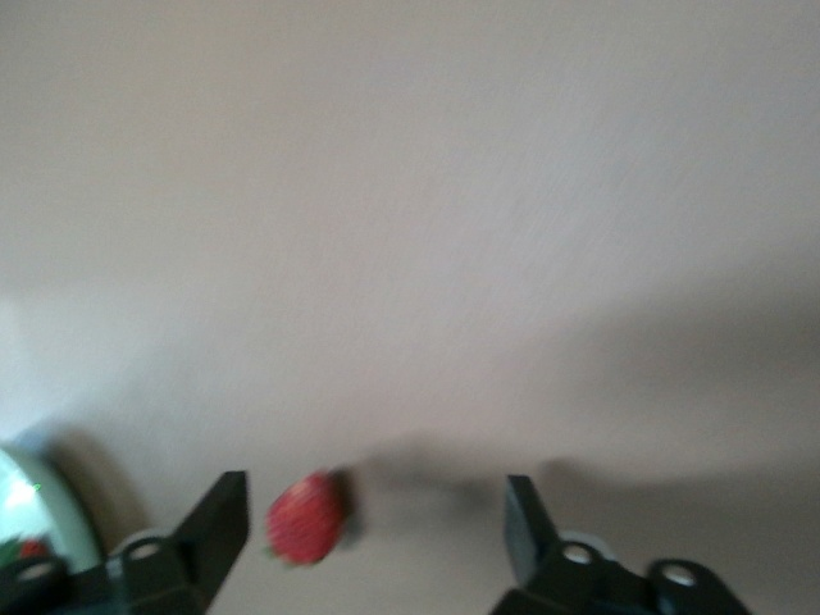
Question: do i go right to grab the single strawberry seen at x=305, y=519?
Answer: no

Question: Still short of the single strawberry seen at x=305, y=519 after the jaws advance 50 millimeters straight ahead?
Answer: no

